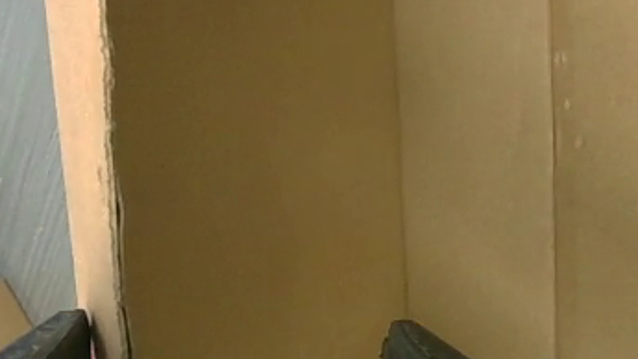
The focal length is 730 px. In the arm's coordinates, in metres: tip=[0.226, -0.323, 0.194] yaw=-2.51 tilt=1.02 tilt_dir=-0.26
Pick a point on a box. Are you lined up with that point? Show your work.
Box: pixel (429, 61)
Going straight down, the gripper lands at: (569, 236)
Offset right in the picture ≈ -0.062 m
Offset up in the picture ≈ 0.068 m
Picture right, in the arm's axes = (cos(yaw), sin(yaw)) = (cos(-2.51), sin(-2.51)) = (-0.807, -0.590)
Picture up, in the arm's axes = (-sin(yaw), cos(yaw)) = (0.590, -0.807)
Move = offset right × picture right + offset up × picture up = -0.062 × (-0.807, -0.590) + 0.068 × (0.590, -0.807) = (0.090, -0.018) m
New position = tip + move = (0.226, -0.323) + (0.090, -0.018) = (0.316, -0.341) m
Distance to move = √(0.090² + (-0.018)²) = 0.092 m
Lined up (within 0.02 m)? 0.092 ≥ 0.02, so no
